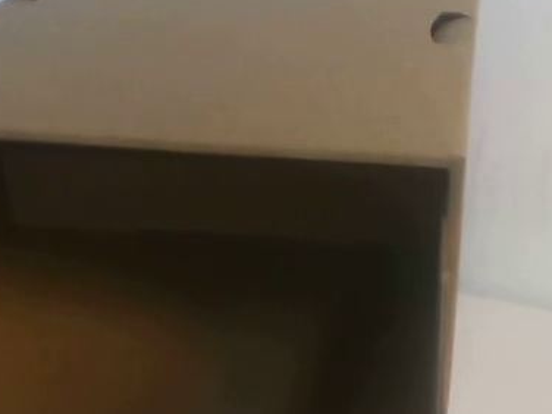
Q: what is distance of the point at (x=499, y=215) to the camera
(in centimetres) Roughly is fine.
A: approx. 69 cm
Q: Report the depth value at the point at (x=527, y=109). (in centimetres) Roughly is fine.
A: approx. 65 cm
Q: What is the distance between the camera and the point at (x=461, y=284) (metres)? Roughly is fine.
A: approx. 0.74 m
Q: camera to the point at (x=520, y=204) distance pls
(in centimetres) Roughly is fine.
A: approx. 69 cm
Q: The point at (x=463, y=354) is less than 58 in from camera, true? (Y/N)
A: Y
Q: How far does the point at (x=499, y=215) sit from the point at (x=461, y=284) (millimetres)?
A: approx. 74 mm
